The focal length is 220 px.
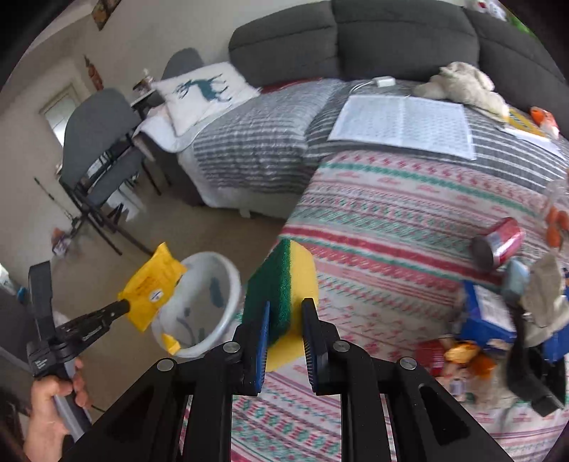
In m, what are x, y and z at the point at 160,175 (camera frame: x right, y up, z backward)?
(-1.031, 0.613, -1.517)

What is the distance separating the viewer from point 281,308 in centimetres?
12.1

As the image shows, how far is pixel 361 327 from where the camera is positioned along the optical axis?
219mm

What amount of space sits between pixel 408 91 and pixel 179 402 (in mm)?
781

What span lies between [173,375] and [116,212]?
1969 millimetres

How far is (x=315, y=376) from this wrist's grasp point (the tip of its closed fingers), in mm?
61

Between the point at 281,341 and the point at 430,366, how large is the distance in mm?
137

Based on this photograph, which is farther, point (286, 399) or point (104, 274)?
point (104, 274)

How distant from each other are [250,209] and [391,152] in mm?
532

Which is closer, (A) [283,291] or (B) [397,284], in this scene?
(A) [283,291]

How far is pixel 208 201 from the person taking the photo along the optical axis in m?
0.851

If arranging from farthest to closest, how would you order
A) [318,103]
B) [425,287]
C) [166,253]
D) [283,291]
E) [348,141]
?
[318,103], [348,141], [166,253], [425,287], [283,291]

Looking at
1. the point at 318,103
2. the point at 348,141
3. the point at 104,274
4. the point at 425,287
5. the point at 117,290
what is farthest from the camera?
the point at 104,274

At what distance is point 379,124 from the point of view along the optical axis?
363 millimetres

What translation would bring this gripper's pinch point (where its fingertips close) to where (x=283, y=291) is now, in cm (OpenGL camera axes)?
(-0.3, 1.2, 0.0)

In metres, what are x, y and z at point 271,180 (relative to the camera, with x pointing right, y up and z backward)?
(-0.042, 0.193, -0.586)

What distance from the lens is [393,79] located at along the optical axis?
0.492 metres

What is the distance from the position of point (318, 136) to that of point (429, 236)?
1.060 feet

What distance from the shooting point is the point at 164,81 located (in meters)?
0.628

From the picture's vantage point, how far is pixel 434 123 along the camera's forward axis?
1.022 ft

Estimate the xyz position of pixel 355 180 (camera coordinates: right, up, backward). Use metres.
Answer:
(0.117, 0.119, -0.349)

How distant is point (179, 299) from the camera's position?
1.303 feet

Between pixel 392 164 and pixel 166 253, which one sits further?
pixel 392 164

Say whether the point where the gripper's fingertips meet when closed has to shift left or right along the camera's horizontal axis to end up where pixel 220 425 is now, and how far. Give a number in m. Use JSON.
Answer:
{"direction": "left", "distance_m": 0.019}

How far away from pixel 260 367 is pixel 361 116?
19.35 inches

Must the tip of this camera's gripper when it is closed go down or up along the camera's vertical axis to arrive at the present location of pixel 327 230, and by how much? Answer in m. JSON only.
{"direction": "up", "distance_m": 0.065}

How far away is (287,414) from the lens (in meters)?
0.181
